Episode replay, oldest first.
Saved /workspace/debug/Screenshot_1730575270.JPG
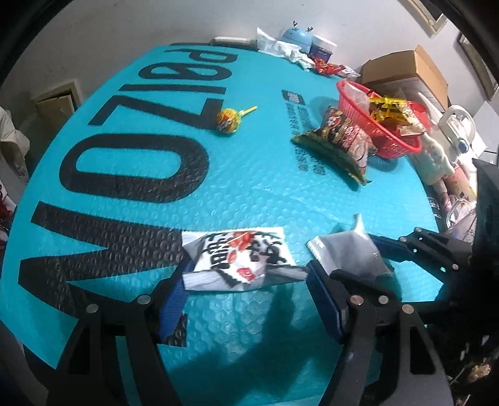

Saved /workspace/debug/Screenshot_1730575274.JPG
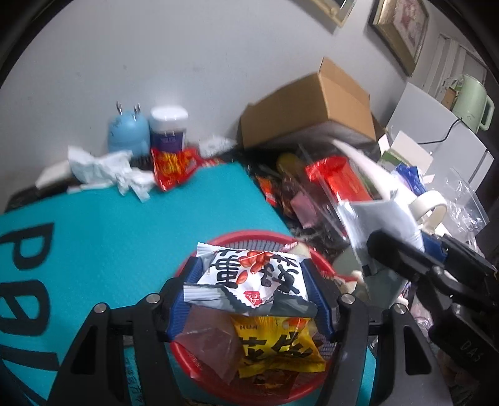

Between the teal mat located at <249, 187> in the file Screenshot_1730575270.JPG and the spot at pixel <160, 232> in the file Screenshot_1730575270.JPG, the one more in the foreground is the spot at pixel <160, 232> in the file Screenshot_1730575270.JPG.
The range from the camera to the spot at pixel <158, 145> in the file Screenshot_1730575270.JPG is 17 cm.
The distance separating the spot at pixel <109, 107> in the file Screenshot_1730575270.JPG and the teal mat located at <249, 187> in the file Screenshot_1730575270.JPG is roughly 22 cm.
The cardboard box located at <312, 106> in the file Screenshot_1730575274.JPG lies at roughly 26 cm from the camera.
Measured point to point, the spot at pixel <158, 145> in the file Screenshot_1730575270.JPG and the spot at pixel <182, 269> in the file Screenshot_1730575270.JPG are 13 cm apart.
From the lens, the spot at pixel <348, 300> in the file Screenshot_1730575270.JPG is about 7 cm away.
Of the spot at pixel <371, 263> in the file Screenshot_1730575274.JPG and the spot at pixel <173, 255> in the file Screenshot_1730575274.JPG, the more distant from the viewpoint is the spot at pixel <173, 255> in the file Screenshot_1730575274.JPG.
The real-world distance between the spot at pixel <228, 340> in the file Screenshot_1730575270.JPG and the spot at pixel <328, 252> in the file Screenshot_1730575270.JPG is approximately 10 cm.
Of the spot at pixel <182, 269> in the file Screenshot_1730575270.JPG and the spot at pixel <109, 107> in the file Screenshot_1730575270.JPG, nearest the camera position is the spot at pixel <182, 269> in the file Screenshot_1730575270.JPG.
